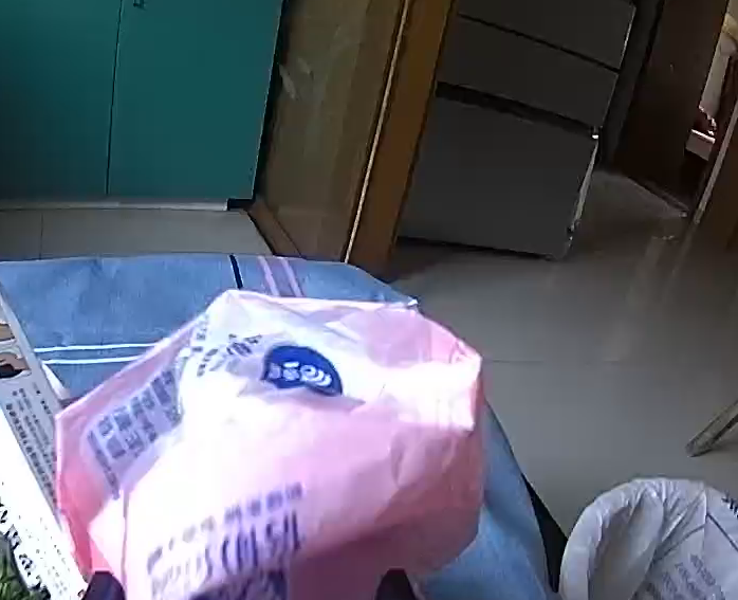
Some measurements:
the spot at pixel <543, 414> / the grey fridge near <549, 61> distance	1.10 m
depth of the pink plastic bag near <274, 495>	0.10 m
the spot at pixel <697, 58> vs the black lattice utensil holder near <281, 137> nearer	not in this picture
